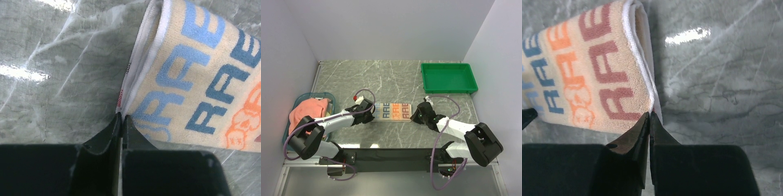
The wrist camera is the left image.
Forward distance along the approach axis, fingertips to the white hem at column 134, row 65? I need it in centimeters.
2.6 centimetres.

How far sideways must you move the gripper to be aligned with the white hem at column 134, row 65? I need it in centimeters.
Right: 1.0 centimetres.

